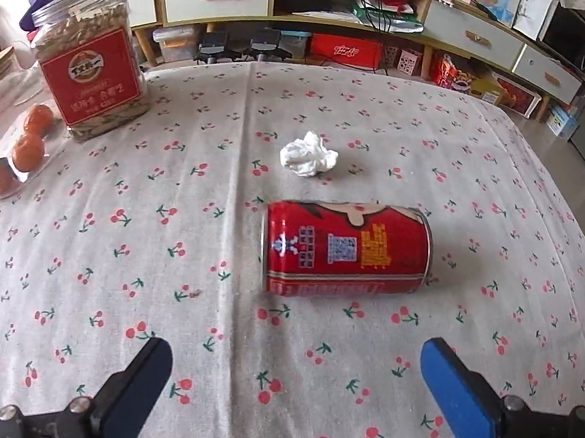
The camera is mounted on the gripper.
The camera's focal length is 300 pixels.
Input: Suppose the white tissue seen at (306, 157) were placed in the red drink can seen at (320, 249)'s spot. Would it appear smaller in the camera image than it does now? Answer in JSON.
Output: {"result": "no"}
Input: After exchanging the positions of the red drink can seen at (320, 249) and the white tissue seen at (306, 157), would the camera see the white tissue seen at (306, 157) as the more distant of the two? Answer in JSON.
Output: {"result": "no"}
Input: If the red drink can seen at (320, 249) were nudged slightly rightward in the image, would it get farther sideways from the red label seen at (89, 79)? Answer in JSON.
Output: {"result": "yes"}
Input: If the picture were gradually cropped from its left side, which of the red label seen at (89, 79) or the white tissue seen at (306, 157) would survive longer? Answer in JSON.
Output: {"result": "the white tissue"}
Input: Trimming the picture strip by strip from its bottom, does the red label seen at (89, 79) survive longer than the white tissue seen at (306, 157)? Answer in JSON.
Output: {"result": "yes"}
